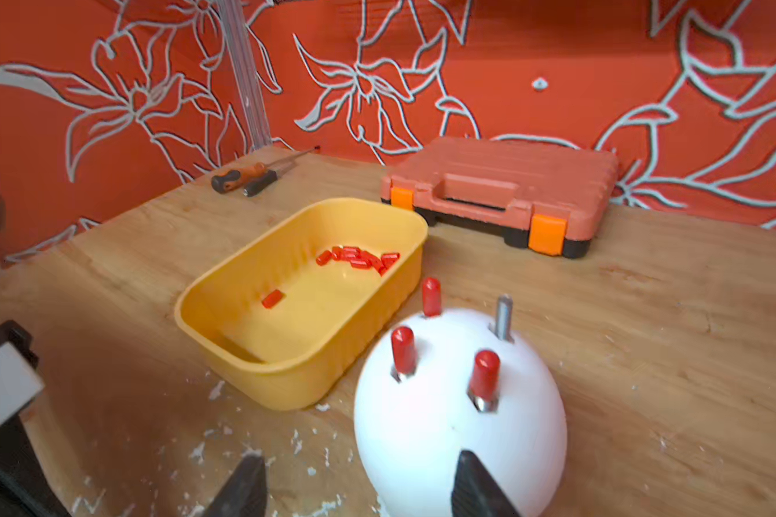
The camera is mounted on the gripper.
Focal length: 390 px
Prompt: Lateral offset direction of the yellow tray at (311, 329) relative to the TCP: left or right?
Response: left

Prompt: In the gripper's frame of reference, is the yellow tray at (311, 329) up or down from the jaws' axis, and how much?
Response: down by 157 mm

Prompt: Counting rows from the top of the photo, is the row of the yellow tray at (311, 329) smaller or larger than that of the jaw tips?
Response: smaller

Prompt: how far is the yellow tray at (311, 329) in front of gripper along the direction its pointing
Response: 262 mm

